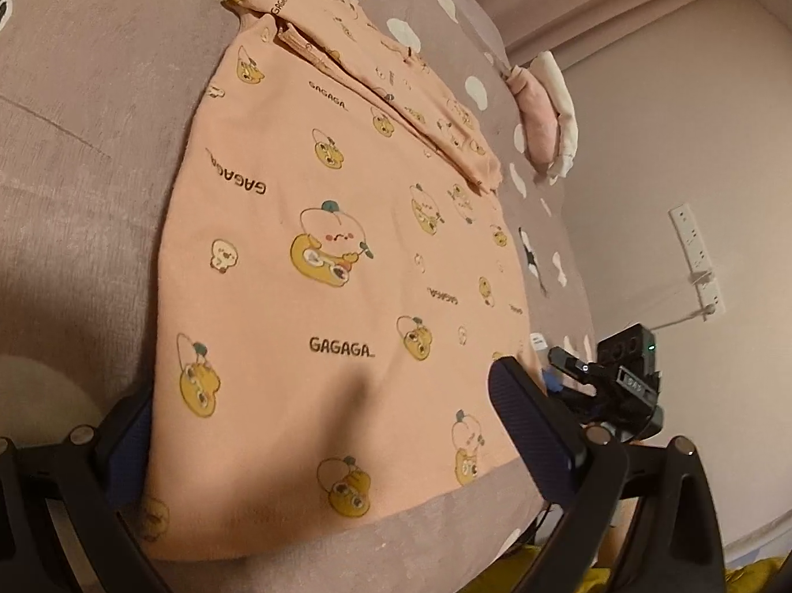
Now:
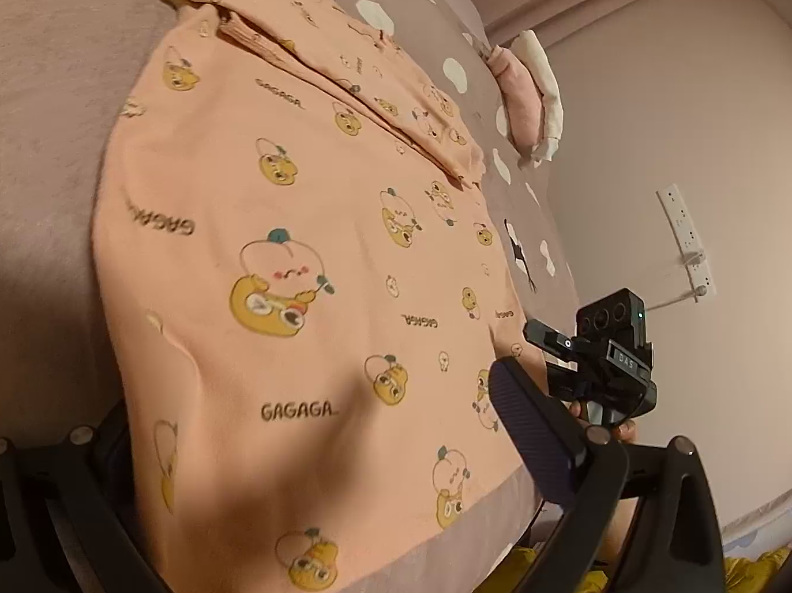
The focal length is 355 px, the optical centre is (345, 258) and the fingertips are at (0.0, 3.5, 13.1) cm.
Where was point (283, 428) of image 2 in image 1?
[328, 360]
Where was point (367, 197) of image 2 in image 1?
[399, 188]
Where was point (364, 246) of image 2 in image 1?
[397, 227]
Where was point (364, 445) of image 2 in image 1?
[395, 390]
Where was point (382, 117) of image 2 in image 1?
[411, 124]
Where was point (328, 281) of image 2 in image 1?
[368, 248]
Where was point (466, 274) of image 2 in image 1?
[483, 266]
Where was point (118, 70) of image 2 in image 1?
[194, 61]
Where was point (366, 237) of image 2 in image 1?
[398, 220]
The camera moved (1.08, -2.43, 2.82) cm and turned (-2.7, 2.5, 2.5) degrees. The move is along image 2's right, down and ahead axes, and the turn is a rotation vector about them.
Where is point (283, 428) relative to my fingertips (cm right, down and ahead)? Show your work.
In image 1: (328, 360)
Lens distortion: too large to triangulate
Estimated depth ≈ 11.2 cm
Right of the camera ≈ -2.2 cm
Down from the camera ≈ 5.9 cm
Offset = (right, down, depth) - fingertips = (-2.2, 5.9, 11.2) - (0.0, 3.5, 13.1) = (-2.2, 2.4, -1.9) cm
Would the fingertips close on that exact spot? no
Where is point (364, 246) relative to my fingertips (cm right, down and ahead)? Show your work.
In image 1: (397, 227)
Lens distortion: small
With the camera's turn undone = (397, 227) rotated by (2.7, -2.5, -2.5) degrees = (380, 208)
Parallax in y = 208 - 246 = -38 px
Pixels from centre = 208 - 258 = -50 px
Depth = (focal length * move down - pixels from centre * move ahead) / parallax = (355 * (-2.43) - (-50) * 2.82) / (-38) = (-862.65 - (-141)) / (-38) = -721.65 / (-38) = 19.0 cm
Right of the camera = (x - centre x) * depth / focal length = (364 - 345) * 19.0 / 355 = 1.0 cm
Down from the camera = (y - centre y) * depth / focal length = (246 - 258) * 19.0 / 355 = -0.6 cm
Offset = (right, down, depth) - fingertips = (1.0, -0.6, 19.0) - (0.0, 3.5, 13.1) = (1.0, -4.1, 5.9) cm
Would the fingertips close on that exact spot? no
